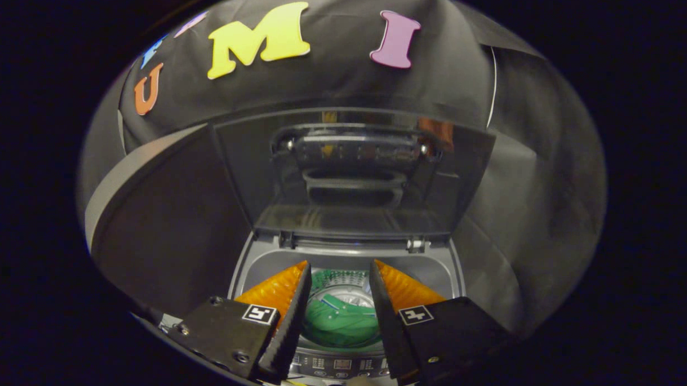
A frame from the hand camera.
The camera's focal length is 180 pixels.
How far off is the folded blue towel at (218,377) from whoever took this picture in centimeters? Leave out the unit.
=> Not in view.
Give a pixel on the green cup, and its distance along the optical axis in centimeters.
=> No green cup in this image.
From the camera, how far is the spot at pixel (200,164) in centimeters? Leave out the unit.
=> 22.3
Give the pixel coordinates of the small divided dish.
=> Not in frame.
